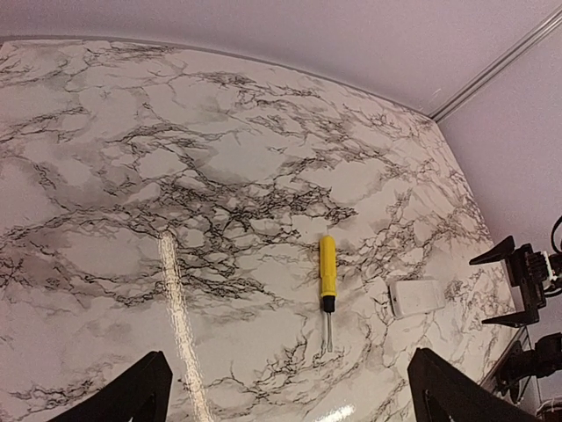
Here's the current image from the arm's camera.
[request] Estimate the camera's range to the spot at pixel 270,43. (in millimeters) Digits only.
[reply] 510
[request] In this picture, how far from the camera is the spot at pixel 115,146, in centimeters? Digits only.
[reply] 29.9
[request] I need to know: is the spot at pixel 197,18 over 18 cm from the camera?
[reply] yes
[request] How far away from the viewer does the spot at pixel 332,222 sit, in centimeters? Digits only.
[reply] 41.4
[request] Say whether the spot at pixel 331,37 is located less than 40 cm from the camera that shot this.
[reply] no
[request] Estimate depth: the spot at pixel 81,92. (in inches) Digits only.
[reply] 11.8
